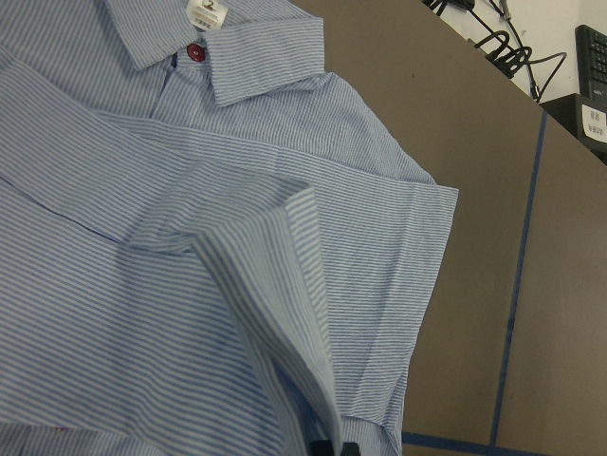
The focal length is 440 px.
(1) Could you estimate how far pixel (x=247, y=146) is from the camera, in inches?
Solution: Roughly 12.2 in from the viewpoint.
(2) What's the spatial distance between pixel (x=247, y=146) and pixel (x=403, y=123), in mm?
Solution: Close to 170 mm.
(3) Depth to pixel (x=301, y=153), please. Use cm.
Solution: It's 33.4 cm away.
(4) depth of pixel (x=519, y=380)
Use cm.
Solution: Depth: 48.2 cm.
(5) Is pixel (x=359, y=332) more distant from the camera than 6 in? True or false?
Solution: True
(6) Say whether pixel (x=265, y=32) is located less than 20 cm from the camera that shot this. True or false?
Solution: False
